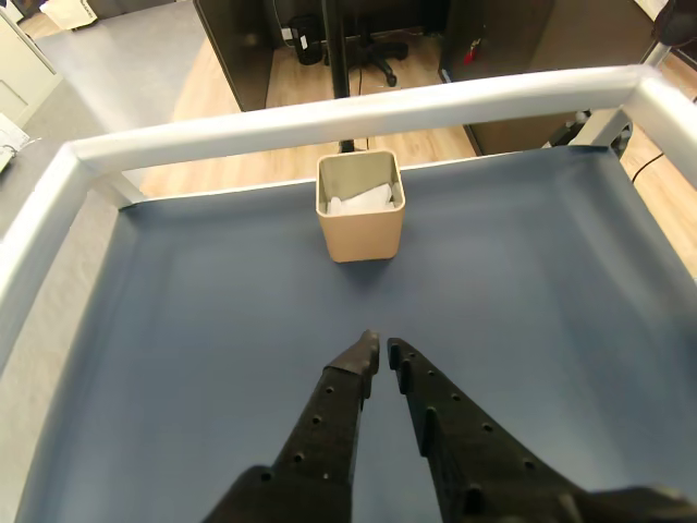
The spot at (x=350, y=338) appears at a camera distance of 27 cm.
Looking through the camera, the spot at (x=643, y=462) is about 21 cm away.
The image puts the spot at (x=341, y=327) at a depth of 28 cm.
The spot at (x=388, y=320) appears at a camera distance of 28 cm.
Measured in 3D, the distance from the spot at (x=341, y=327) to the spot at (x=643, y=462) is 27 cm.
